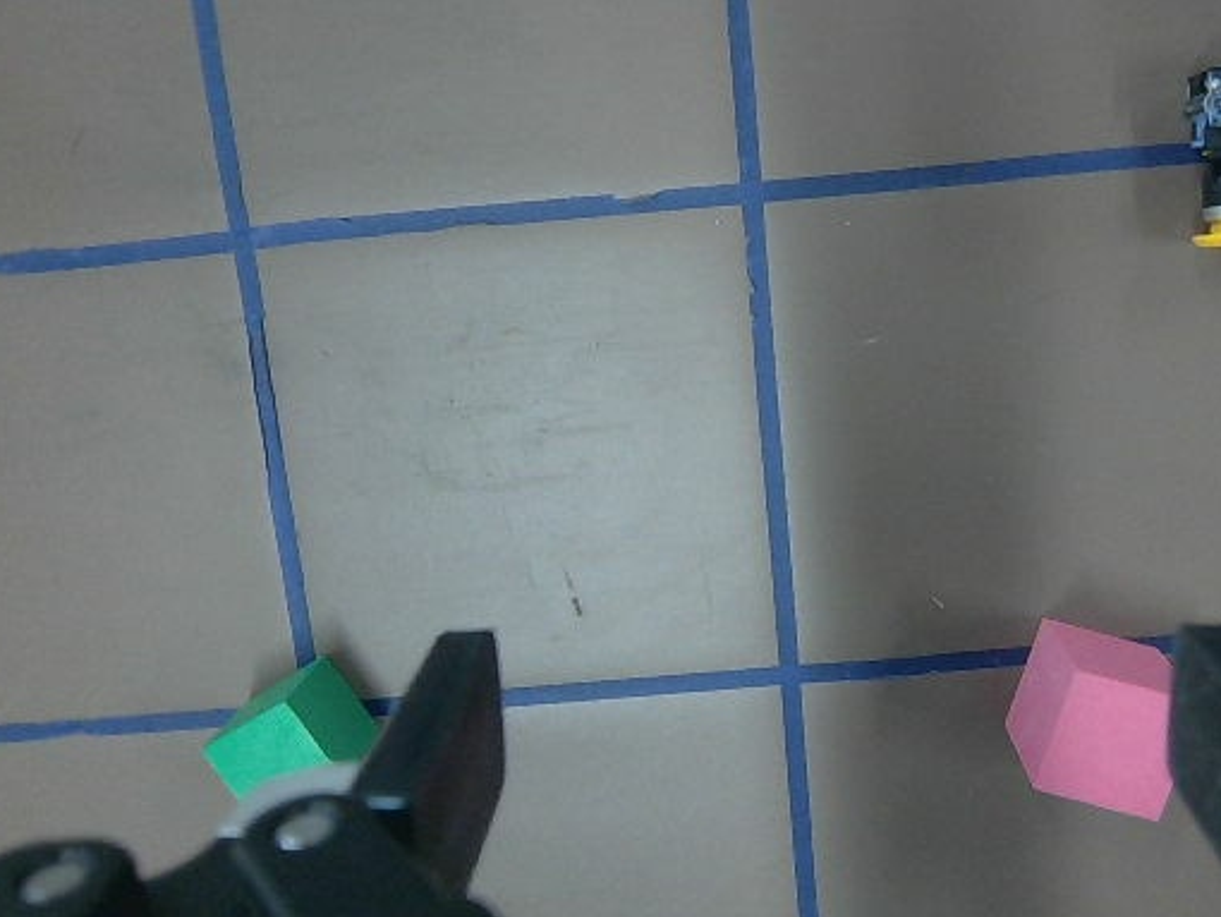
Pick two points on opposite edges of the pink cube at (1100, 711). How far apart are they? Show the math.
Actual size ~ 7.7 cm
Endpoints: (1077, 798), (1120, 638)
Size in the image = sqrt((1120 - 1077)**2 + (798 - 638)**2) = 166 px
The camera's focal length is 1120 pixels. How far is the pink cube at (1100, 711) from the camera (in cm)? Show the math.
Distance = focal length * actual size / size in the image = 1120 * 7.7 / 166 = 52.0 cm
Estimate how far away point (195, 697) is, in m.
0.56
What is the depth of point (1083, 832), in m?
0.57
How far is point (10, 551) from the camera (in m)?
0.55
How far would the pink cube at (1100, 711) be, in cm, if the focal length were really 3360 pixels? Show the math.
Distance = focal length * actual size / size in the image = 3360 * 7.7 / 166 = 155.9 cm
